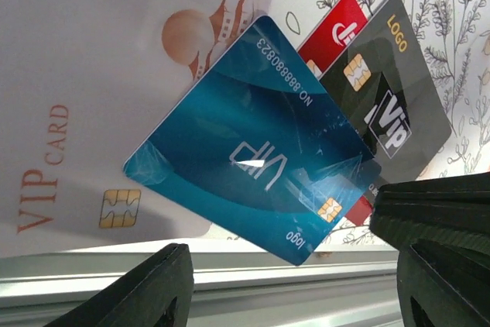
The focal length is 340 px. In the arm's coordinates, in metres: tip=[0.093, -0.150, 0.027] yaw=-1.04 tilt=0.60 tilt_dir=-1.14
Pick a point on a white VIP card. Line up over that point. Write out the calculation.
White VIP card: pixel (114, 25)
Spot straight below the gripper: (256, 216)
Offset right in the image ~ -0.028 m
Offset up in the image ~ 0.065 m
Image right, in the arm's axes = (cos(yaw), sin(yaw)) = (cos(-1.04), sin(-1.04)) = (0.506, -0.862)
Image up, in the arm's axes = (-sin(yaw), cos(yaw)) = (0.862, 0.506)
Move = offset right * image right + offset up * image up = -0.028 * (0.506, -0.862) + 0.065 * (0.862, 0.506) = (0.042, 0.057) m
Target = tip + move = (0.093, -0.150) + (0.042, 0.057) = (0.135, -0.093) m
Length of the move = sqrt(0.042**2 + 0.057**2) = 0.071 m
Lined up before the move (within 0.02 m)? 0.071 >= 0.02, so no
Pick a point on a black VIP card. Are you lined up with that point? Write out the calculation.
Black VIP card: pixel (376, 80)
Spot straight below the gripper: (256, 216)
Offset right in the image ~ 0.051 m
Offset up in the image ~ 0.037 m
Image right, in the arm's axes = (cos(yaw), sin(yaw)) = (cos(-1.04), sin(-1.04)) = (0.506, -0.862)
Image up, in the arm's axes = (-sin(yaw), cos(yaw)) = (0.862, 0.506)
Move = offset right * image right + offset up * image up = 0.051 * (0.506, -0.862) + 0.037 * (0.862, 0.506) = (0.058, -0.025) m
Target = tip + move = (0.093, -0.150) + (0.058, -0.025) = (0.151, -0.175) m
Length of the move = sqrt(0.058**2 + (-0.025)**2) = 0.063 m
Lined up (within 0.02 m)? 0.063 >= 0.02, so no
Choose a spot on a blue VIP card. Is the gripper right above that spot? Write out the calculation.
Blue VIP card: pixel (255, 154)
Spot straight below the gripper: (256, 216)
Offset right in the image ~ 0.001 m
Offset up in the image ~ 0.024 m
Image right, in the arm's axes = (cos(yaw), sin(yaw)) = (cos(-1.04), sin(-1.04)) = (0.506, -0.862)
Image up, in the arm's axes = (-sin(yaw), cos(yaw)) = (0.862, 0.506)
Move = offset right * image right + offset up * image up = 0.001 * (0.506, -0.862) + 0.024 * (0.862, 0.506) = (0.021, 0.011) m
Target = tip + move = (0.093, -0.150) + (0.021, 0.011) = (0.114, -0.139) m
Length of the move = sqrt(0.021**2 + 0.011**2) = 0.024 m
Lined up (within 0.02 m)? 0.024 >= 0.02, so no
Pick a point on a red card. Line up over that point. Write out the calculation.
Red card: pixel (342, 24)
Spot straight below the gripper: (256, 216)
Offset right in the image ~ 0.034 m
Offset up in the image ~ 0.059 m
Image right, in the arm's axes = (cos(yaw), sin(yaw)) = (cos(-1.04), sin(-1.04)) = (0.506, -0.862)
Image up, in the arm's axes = (-sin(yaw), cos(yaw)) = (0.862, 0.506)
Move = offset right * image right + offset up * image up = 0.034 * (0.506, -0.862) + 0.059 * (0.862, 0.506) = (0.068, 0.001) m
Target = tip + move = (0.093, -0.150) + (0.068, 0.001) = (0.161, -0.149) m
Length of the move = sqrt(0.068**2 + 0.001**2) = 0.068 m
Lined up before the move (within 0.02 m)? 0.068 >= 0.02, so no
